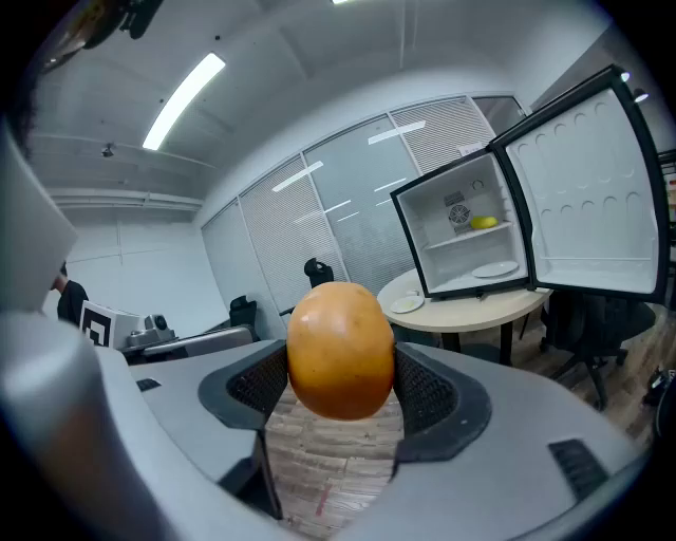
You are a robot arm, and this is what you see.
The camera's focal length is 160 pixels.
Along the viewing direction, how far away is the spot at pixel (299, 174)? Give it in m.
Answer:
1.672
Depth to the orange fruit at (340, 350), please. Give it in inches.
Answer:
2.8
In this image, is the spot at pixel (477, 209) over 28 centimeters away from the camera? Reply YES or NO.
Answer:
YES.
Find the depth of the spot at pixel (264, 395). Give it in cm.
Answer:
6.1
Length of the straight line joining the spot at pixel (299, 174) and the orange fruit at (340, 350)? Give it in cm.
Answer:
200.3
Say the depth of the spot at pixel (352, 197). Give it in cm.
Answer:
157.6
